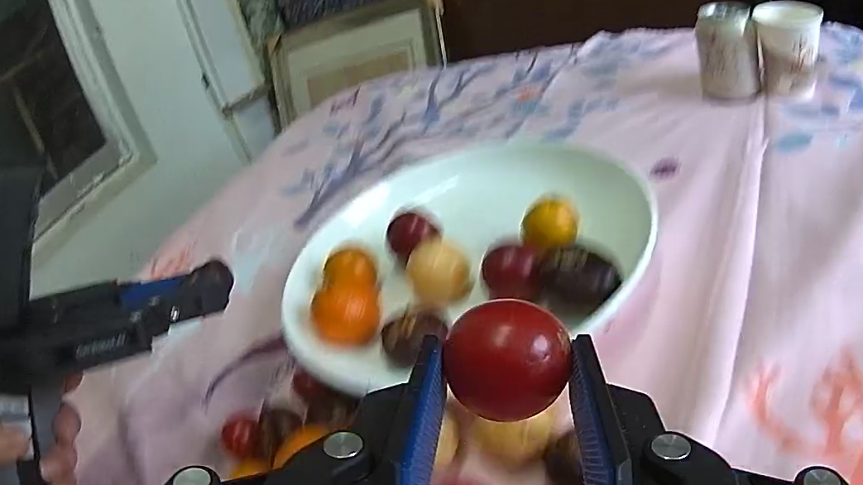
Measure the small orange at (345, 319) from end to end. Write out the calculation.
Real span ~ 3.8 cm
Edges: (345, 282), (345, 344)
Span in the image = 344 - 282 = 62 px
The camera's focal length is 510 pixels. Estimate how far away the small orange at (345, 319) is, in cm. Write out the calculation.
Depth = focal length * real span / span in the image = 510 * 3.8 / 62 = 31.3 cm
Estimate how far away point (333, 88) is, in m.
1.48
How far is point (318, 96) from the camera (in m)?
1.50
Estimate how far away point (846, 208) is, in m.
0.29
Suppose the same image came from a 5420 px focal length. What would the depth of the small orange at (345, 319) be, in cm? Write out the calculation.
Depth = focal length * real span / span in the image = 5420 * 3.8 / 62 = 332.2 cm
